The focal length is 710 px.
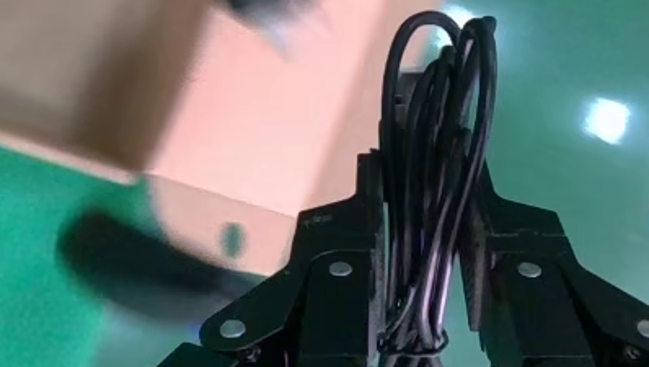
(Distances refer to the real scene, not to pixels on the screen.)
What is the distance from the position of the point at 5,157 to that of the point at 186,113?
104 mm

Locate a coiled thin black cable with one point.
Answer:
[432, 185]

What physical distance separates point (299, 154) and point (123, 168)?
0.13 meters

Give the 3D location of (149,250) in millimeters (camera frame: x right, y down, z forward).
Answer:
(-108, 42, 455)

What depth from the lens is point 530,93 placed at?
671mm

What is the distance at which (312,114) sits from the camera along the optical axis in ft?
1.65

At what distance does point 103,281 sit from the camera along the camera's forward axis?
0.44m

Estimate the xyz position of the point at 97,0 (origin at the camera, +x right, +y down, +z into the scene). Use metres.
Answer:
(-0.127, -0.102, 0.408)

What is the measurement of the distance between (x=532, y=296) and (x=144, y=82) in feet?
1.19

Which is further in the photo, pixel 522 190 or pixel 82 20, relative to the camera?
pixel 522 190

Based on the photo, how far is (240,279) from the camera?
1.633 ft

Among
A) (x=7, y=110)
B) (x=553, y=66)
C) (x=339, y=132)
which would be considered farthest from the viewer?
(x=553, y=66)

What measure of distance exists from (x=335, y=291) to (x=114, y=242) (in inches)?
14.07

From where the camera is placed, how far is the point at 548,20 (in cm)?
66.3

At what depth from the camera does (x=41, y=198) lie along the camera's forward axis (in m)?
0.41

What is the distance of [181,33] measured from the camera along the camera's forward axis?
438 millimetres

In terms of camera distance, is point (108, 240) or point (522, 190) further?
point (522, 190)

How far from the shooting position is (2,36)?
384mm
